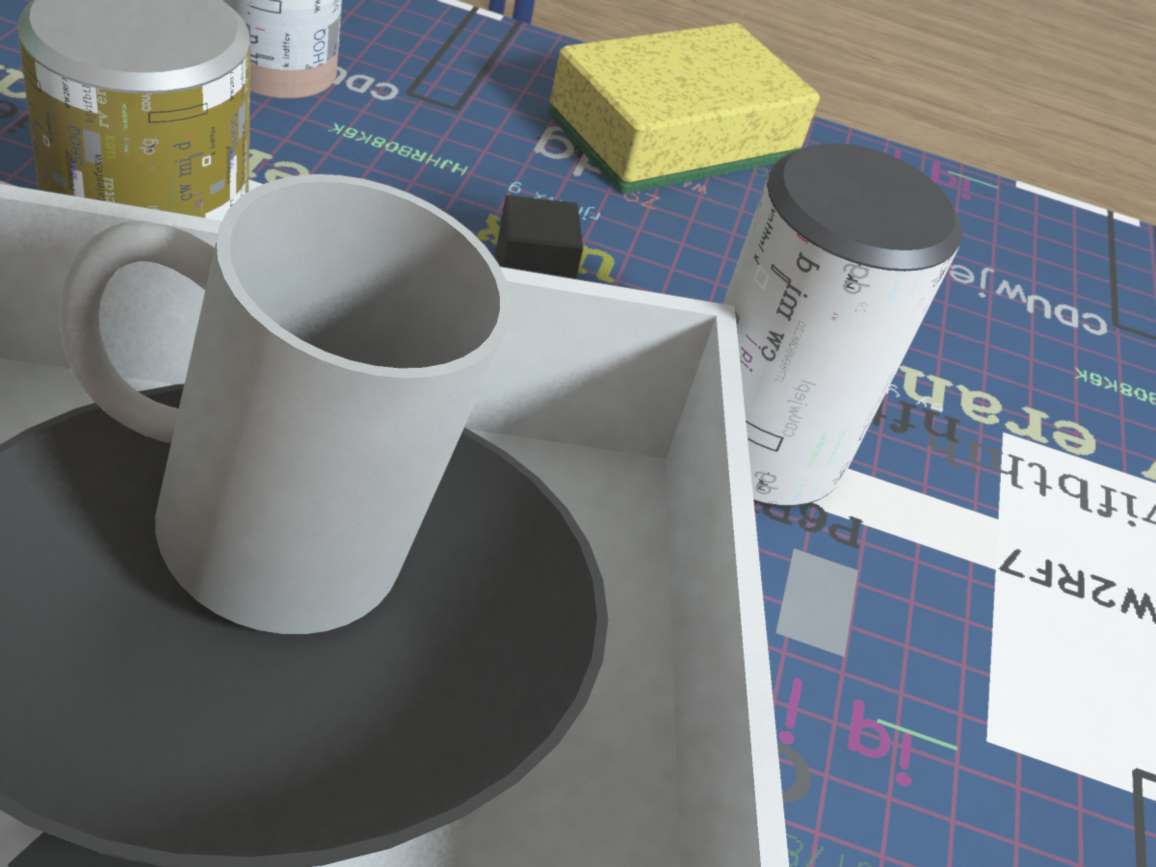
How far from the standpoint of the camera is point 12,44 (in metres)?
0.596

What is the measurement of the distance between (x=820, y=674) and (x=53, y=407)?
0.916 feet

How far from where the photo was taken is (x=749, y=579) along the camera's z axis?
355 mm

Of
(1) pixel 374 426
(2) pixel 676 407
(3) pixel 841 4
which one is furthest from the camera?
(3) pixel 841 4

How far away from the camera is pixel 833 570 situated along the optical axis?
465 millimetres

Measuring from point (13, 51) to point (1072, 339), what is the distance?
0.509m

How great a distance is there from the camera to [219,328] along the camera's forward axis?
295 mm

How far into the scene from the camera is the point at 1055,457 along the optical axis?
53.2 centimetres

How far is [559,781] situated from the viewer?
0.381 meters

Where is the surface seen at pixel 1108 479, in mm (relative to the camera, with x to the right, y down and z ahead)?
(220, 19, 529)

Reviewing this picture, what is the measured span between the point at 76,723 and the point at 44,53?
217mm

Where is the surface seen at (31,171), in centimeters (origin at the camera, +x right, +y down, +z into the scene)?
(-22.9, -10.9, 53.5)

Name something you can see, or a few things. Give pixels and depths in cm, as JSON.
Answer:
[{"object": "can", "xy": [830, 306], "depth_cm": 40.9}]

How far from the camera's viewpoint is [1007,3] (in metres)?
2.614

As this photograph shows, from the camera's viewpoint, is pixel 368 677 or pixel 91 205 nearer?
pixel 368 677

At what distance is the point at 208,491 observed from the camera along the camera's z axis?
32.3 centimetres

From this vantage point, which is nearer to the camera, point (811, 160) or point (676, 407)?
point (811, 160)

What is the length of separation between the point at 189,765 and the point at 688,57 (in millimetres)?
440
